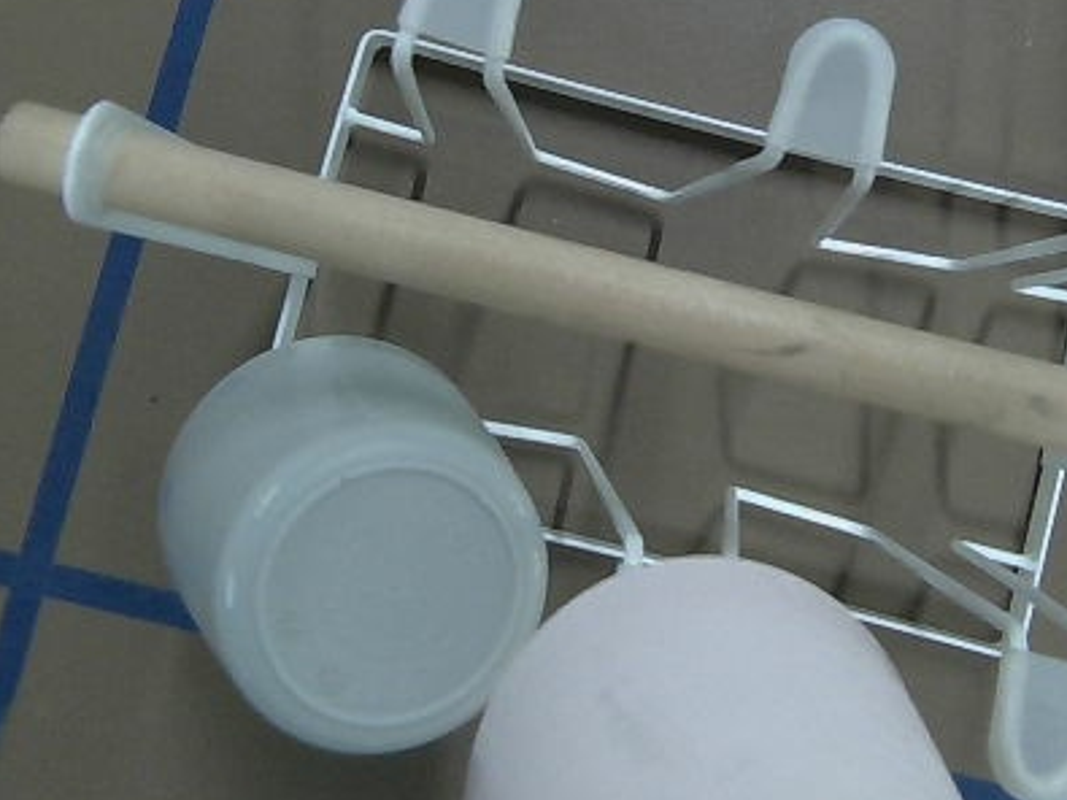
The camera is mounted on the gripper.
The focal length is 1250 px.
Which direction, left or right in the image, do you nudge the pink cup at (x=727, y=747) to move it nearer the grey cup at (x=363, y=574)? Left
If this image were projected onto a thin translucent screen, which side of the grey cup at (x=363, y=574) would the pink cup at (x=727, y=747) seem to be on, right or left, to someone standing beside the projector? Right
